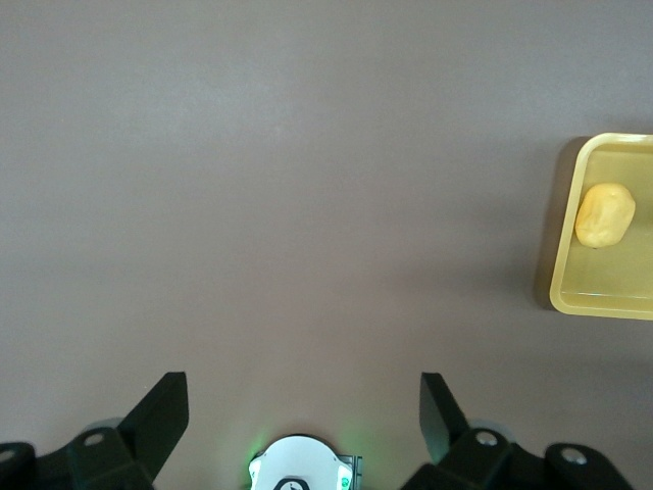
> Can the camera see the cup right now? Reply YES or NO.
NO
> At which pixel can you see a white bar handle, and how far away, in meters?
I can't answer that: there isn't a white bar handle in the photo.
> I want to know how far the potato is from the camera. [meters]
0.532 meters from the camera.
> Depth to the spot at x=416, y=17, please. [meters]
The spot at x=416, y=17 sits about 0.531 meters away.
